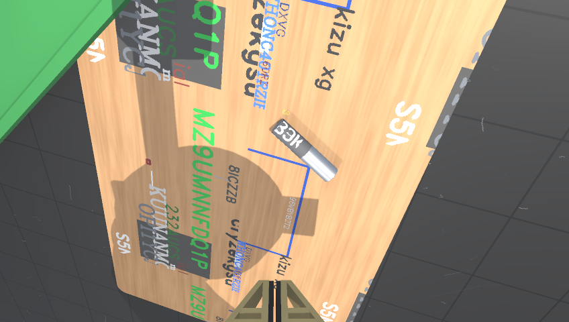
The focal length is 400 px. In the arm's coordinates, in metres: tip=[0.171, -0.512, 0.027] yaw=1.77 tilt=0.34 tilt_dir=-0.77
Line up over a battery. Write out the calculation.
Battery: at (304, 150)
Going straight down, the gripper lands at: (330, 128)
Gap right in the image ≈ -0.013 m
Gap up in the image ≈ -0.012 m
Image right, in the arm's axes = (cos(yaw), sin(yaw)) = (cos(1.77), sin(1.77)) = (-0.198, 0.980)
Image up, in the arm's axes = (-sin(yaw), cos(yaw)) = (-0.980, -0.198)
Move = gap right * image right + gap up * image up = -0.013 * (-0.198, 0.980) + (-0.012) * (-0.980, -0.198) = (0.014, -0.010) m
Goal = tip + move = (0.171, -0.512) + (0.014, -0.010) = (0.185, -0.522) m
Distance to move = sqrt(0.014^2 + (-0.010)^2) = 0.017 m
Lined up to begin with (within 0.02 m)? 0.017 < 0.02, so yes
